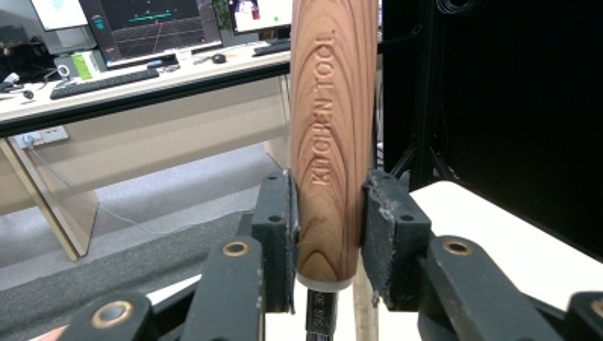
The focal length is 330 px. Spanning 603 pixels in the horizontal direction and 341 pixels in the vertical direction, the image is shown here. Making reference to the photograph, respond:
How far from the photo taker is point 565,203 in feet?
3.51

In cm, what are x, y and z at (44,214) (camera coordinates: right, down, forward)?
(-116.4, 19.9, 147.2)

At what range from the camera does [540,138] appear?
1085mm

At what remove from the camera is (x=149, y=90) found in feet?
3.27

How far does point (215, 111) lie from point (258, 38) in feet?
2.23

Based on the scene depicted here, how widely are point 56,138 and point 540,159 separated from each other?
73.19 inches

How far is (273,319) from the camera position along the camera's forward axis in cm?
43.5

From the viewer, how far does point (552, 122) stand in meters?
1.03

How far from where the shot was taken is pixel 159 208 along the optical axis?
1.95 metres

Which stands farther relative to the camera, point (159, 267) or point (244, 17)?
point (244, 17)

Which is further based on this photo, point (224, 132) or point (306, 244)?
point (224, 132)

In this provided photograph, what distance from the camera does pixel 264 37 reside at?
6.611ft

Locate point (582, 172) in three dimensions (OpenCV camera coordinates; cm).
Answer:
(85.1, 0.5, 99.1)

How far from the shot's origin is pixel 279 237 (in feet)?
0.25

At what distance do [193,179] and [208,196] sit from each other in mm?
276

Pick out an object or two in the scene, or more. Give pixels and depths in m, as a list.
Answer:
- metal shaft [320, 322]: 0.107 m
- handle [332, 105]: 0.091 m

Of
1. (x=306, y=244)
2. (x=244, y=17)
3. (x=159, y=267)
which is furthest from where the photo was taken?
(x=244, y=17)

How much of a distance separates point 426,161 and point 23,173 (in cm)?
177.1
